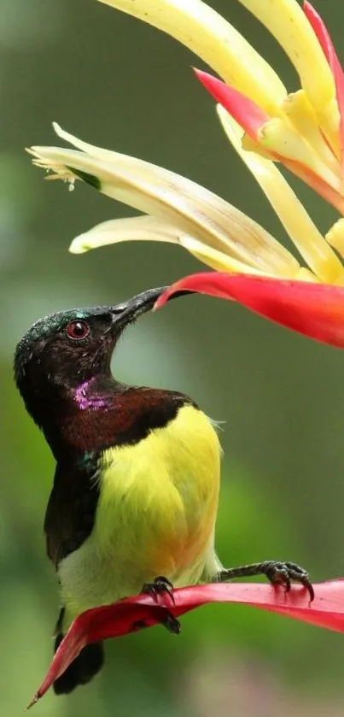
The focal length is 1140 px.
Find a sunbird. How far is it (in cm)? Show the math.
Location: (120, 475)
Edge pixels: (76, 311), (172, 629)
Size in pixels = √((172 − 76)² + (629 − 311)²) = 332 px
Physical size ≈ 6.2 cm
Depth = focal length × physical size ÷ size in pixels = 1140 × 6.2 ÷ 332 = 21.3 cm
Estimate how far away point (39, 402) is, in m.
0.217
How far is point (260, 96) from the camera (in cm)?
16.7
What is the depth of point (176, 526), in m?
0.212
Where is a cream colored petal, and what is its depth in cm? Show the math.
Location: (177, 206)
Edge pixels: (36, 147), (297, 262)
Size in pixels = √((297 − 36)² + (262 − 147)²) = 285 px
Physical size ≈ 4.3 cm
Depth = focal length × physical size ÷ size in pixels = 1140 × 4.3 ÷ 285 = 17.2 cm
